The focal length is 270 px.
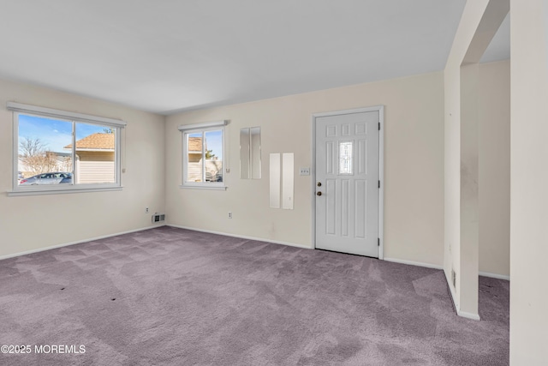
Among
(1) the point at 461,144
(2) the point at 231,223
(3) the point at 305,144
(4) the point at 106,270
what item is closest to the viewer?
(1) the point at 461,144

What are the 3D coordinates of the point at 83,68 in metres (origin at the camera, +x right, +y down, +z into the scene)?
(-2.29, -1.38, 3.20)

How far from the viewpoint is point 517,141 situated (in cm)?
104

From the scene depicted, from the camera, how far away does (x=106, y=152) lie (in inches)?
194

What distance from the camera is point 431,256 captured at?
3354 mm

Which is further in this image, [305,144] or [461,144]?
[305,144]

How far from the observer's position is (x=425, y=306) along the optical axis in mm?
2391

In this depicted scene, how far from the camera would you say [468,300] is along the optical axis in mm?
2203

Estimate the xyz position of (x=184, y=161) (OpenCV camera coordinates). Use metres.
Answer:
(-1.92, -0.46, 5.69)

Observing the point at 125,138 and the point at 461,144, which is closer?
the point at 461,144

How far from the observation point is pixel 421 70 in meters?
3.27

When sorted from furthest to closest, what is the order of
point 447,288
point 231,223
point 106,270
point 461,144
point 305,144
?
point 231,223 > point 305,144 > point 106,270 > point 447,288 > point 461,144

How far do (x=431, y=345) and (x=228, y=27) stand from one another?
116 inches

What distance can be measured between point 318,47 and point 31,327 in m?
3.46

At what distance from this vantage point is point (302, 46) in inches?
105

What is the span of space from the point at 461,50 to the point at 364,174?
1.88 m

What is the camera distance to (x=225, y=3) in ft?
6.56

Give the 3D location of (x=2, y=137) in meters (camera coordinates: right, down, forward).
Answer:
(-3.73, -0.62, 3.64)

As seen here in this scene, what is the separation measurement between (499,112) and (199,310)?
12.6 feet

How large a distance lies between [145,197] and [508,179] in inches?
233

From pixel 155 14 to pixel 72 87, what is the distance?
8.92ft

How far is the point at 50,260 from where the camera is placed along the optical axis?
11.9 feet
